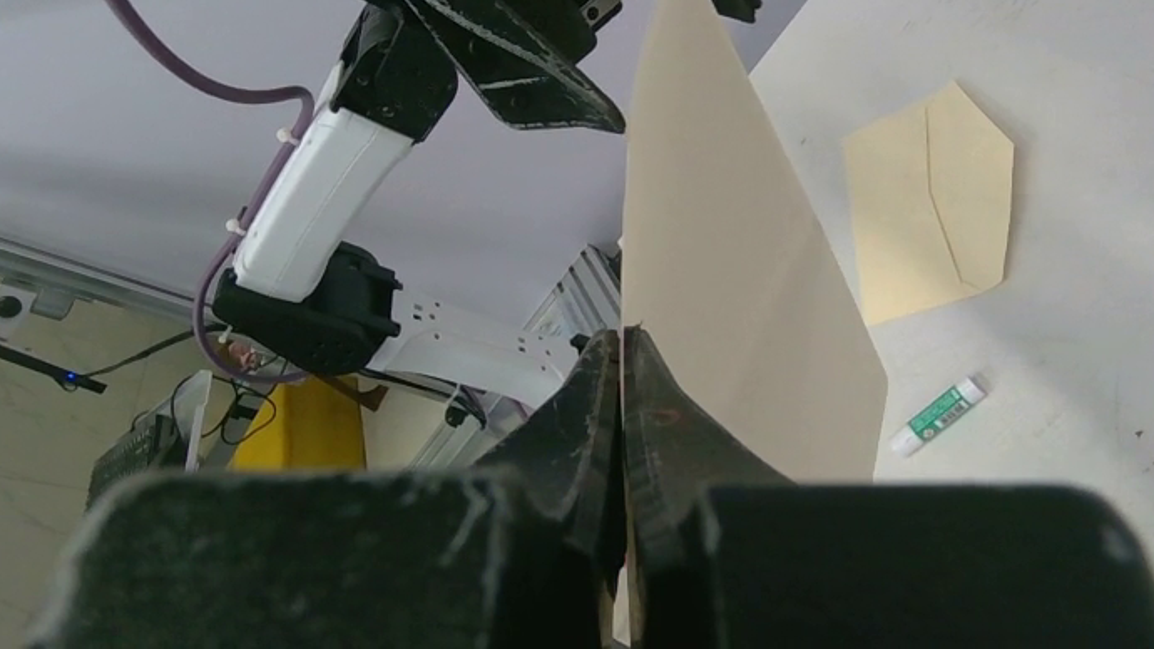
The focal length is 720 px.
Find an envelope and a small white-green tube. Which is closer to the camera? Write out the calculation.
Envelope: at (930, 159), depth ≈ 67.4 cm
Small white-green tube: at (964, 393), depth ≈ 55.0 cm
Compare the depths: 55.0 < 67.4
Closer: small white-green tube
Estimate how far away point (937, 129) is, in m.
0.68
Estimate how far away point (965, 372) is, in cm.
57.1
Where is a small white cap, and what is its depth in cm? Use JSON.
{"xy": [905, 444], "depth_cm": 56.9}
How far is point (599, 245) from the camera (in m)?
1.04
